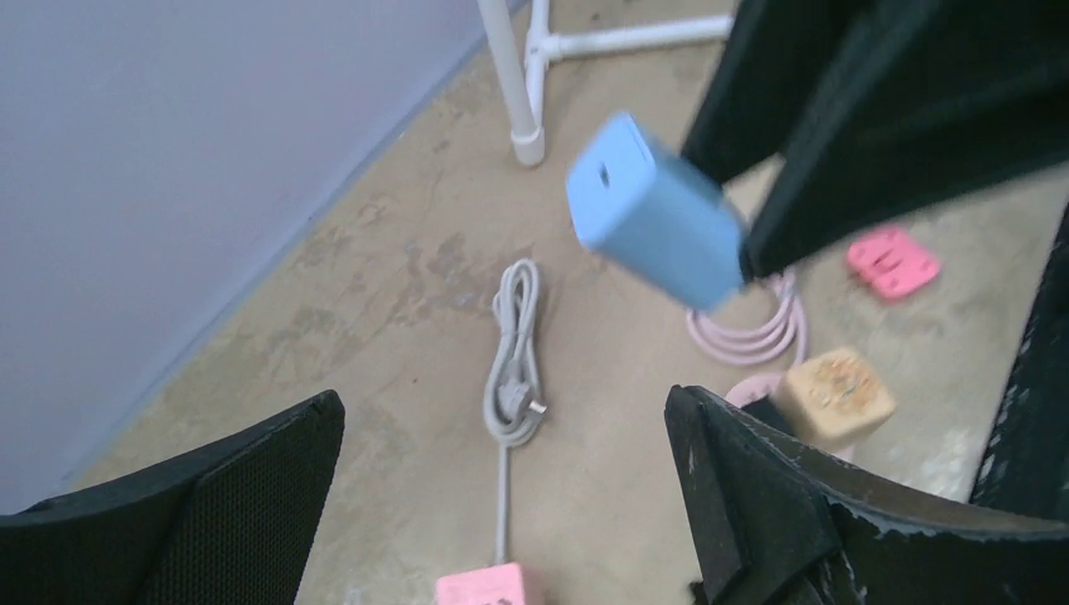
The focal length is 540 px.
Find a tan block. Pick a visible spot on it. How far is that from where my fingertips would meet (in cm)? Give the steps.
Where the fingertips would meet: pixel (513, 396), depth ≈ 14.8 cm
Tan block: pixel (833, 400), depth ≈ 37.0 cm
Forward = object depth − fingertip depth = 37.0 − 14.8 = 22.2 cm
Right of the fingertips ≈ 20.8 cm
Down from the fingertips ≈ 4.0 cm
Distance = √(forward² + right² + down²) = √(22.2² + 20.8² + 4.0²) = 30.7 cm
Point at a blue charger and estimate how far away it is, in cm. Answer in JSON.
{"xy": [654, 219], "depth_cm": 12.6}
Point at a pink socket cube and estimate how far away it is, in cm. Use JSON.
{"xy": [889, 259], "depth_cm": 48.9}
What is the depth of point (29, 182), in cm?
45.9
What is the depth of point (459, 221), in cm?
62.8
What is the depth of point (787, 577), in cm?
8.5
